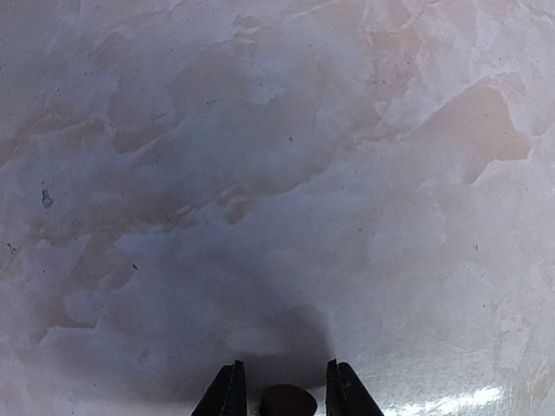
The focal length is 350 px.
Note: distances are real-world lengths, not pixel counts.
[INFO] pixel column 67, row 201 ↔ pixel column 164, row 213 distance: 3.1 cm.
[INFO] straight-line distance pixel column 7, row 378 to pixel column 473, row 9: 21.3 cm.
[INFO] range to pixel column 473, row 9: 9.4 cm.
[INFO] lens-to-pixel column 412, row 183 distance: 9.6 cm.
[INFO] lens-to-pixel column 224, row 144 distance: 9.3 cm.
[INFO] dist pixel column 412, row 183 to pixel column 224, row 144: 5.4 cm.
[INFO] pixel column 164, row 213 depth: 9.4 cm.
